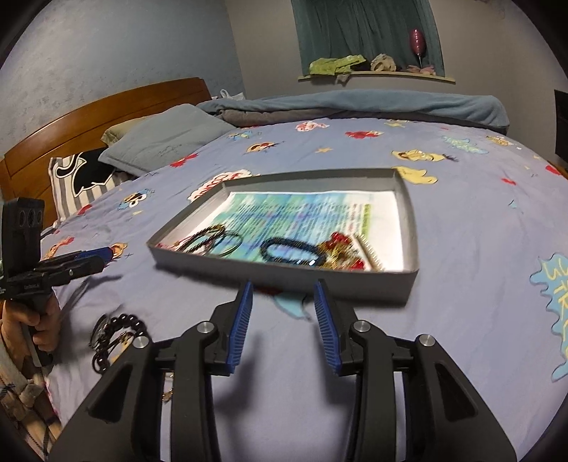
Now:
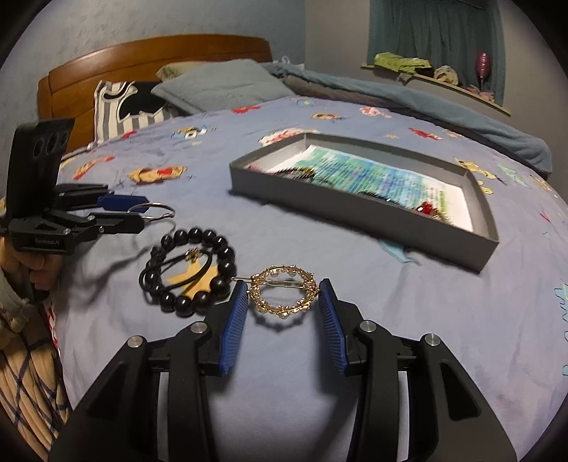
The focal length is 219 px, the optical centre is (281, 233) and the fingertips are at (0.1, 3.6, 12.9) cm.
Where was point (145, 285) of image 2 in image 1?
[98, 368]
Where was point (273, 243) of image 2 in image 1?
[178, 320]
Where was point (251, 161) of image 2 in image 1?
[169, 232]
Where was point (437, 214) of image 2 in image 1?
[353, 242]
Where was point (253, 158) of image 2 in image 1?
[170, 228]
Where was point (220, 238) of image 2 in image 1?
[138, 322]
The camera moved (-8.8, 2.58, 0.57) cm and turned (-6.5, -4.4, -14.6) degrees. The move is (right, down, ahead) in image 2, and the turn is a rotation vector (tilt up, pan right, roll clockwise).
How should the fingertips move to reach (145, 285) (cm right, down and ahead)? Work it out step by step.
In image 1: (98, 368)
Lens distortion: too large to triangulate
Depth by eye ≈ 14.2 cm
Right of the camera ≈ -10.4 cm
Down from the camera ≈ 4.0 cm
Offset = (right, down, depth) - fingertips = (-10.4, 4.0, 14.2) - (0.1, 3.6, 12.9) = (-10.5, 0.4, 1.3) cm
If I closed now, would that point be between the fingertips? no
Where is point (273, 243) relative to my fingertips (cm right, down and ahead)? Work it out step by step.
In image 1: (178, 320)
Lens distortion: too large to triangulate
Depth by eye ≈ 18.1 cm
Right of the camera = (x - centre x) * depth / focal length = (273 - 281) * 18.1 / 219 = -0.7 cm
Down from the camera = (y - centre y) * depth / focal length = (243 - 233) * 18.1 / 219 = 0.8 cm
Offset = (right, down, depth) - fingertips = (-0.7, 0.8, 18.1) - (0.1, 3.6, 12.9) = (-0.8, -2.8, 5.2) cm
If I closed now, would that point be between the fingertips? no
